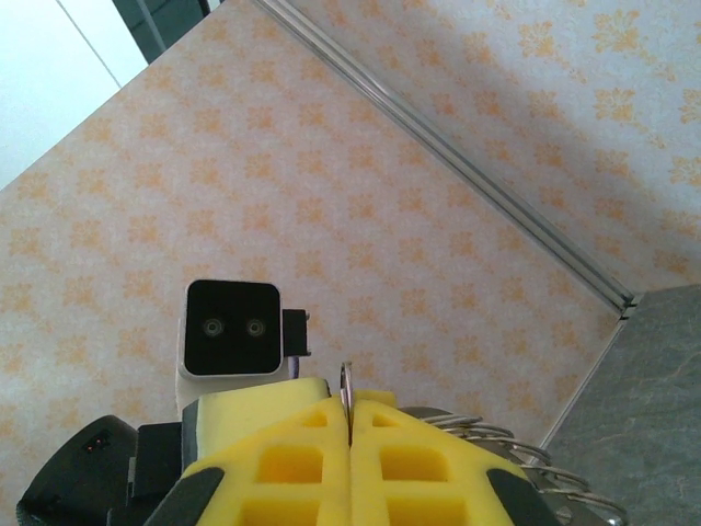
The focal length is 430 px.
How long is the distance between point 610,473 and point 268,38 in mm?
882

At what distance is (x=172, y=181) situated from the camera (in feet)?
2.45

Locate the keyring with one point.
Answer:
[345,382]

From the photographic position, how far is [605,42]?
470 mm

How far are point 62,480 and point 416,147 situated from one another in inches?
28.98

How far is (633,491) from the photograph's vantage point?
464 millimetres

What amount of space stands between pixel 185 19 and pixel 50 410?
3088 mm

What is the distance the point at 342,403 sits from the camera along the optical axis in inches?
3.39

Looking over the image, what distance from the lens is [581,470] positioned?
0.55 metres

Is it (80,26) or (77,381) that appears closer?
(77,381)

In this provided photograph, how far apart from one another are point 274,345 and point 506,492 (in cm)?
14.5

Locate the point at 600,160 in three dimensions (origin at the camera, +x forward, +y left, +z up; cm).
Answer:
(59.9, -34.7, 13.9)

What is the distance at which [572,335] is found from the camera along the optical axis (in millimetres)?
782

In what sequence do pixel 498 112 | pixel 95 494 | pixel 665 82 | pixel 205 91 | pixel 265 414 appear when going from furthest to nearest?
pixel 205 91
pixel 498 112
pixel 665 82
pixel 95 494
pixel 265 414

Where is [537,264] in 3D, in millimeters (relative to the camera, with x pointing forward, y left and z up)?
(798, -341, -10)

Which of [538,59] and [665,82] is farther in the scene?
[538,59]

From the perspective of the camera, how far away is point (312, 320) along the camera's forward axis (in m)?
0.73

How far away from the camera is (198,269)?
0.72 m
